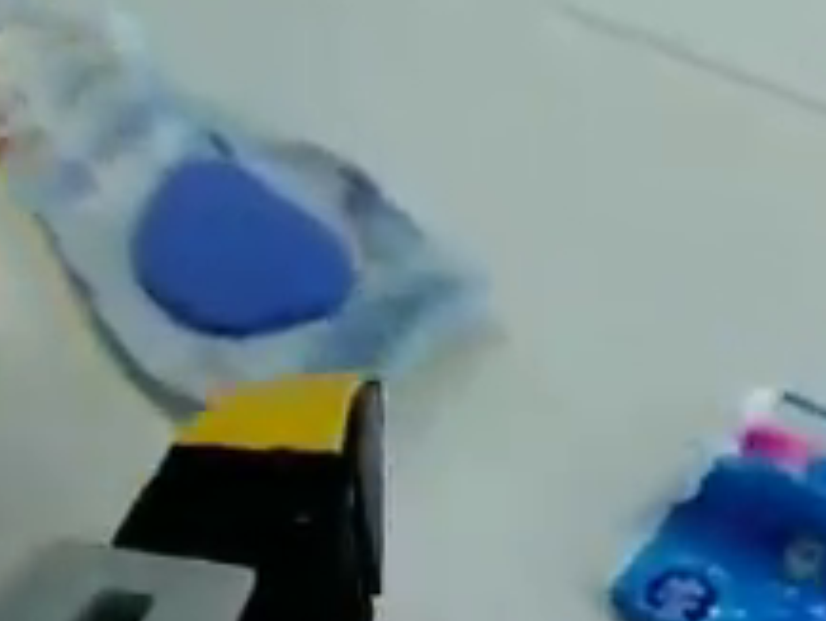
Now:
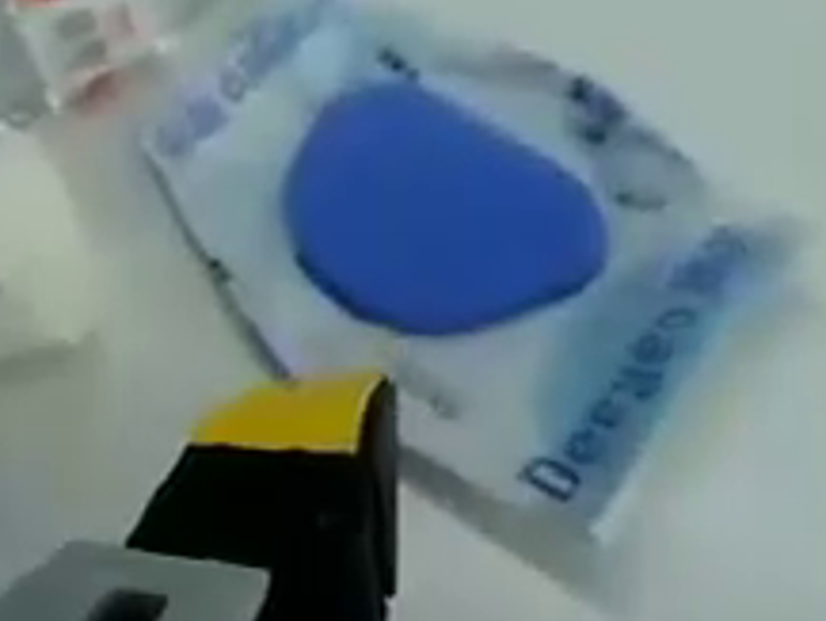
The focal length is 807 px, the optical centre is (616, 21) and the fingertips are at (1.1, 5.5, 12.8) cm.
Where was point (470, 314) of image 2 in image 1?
[252, 324]
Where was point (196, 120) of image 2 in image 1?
[70, 176]
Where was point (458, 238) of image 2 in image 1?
[252, 272]
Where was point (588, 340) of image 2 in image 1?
[331, 347]
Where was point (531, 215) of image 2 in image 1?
[303, 259]
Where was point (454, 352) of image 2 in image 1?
[245, 350]
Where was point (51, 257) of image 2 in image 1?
out of view
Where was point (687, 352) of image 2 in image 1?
[397, 360]
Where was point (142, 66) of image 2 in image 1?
[31, 134]
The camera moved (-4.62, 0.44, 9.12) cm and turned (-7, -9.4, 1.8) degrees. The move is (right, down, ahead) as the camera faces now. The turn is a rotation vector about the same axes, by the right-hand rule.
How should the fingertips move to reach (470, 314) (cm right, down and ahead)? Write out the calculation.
In image 1: (252, 324)
Lens distortion: too large to triangulate
Estimated depth ≈ 20.0 cm
Right of the camera ≈ -3.9 cm
Down from the camera ≈ 7.7 cm
From the fingertips = (right, down, depth) − fingertips = (-3.9, 7.7, 20.0) − (1.1, 5.5, 12.8) = (-5.0, 2.2, 7.2) cm
Between the fingers? no
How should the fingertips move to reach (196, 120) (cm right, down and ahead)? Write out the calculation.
In image 1: (70, 176)
Lens distortion: too large to triangulate
Estimated depth ≈ 25.8 cm
Right of the camera ≈ -15.0 cm
Down from the camera ≈ 3.5 cm
From the fingertips = (right, down, depth) − fingertips = (-15.0, 3.5, 25.8) − (1.1, 5.5, 12.8) = (-16.1, -2.0, 13.0) cm
Between the fingers? no
